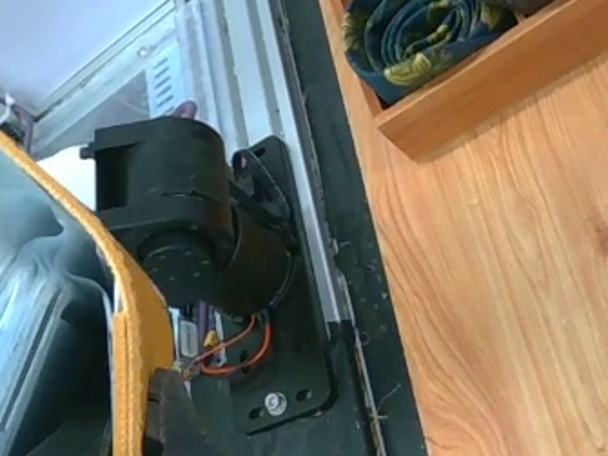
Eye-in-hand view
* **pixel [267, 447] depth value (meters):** 0.463
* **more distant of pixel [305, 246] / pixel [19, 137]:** pixel [19, 137]
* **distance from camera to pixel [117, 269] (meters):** 0.106
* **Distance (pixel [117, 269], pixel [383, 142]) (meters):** 0.412
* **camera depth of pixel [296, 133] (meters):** 0.555
